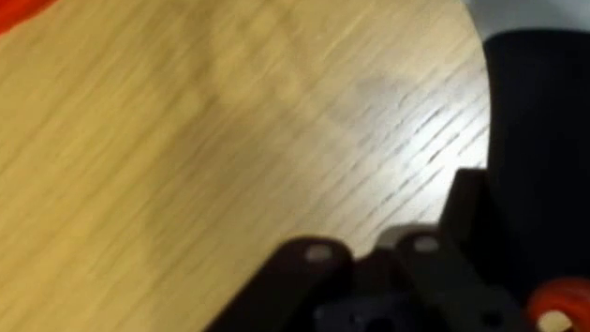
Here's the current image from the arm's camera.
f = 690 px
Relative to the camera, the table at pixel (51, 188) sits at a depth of 0.360m.
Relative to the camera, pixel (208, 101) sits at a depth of 0.309m.
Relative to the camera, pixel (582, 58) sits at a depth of 0.148m.
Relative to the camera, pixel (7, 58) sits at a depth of 0.344m.
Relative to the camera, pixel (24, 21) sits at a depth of 0.329m.
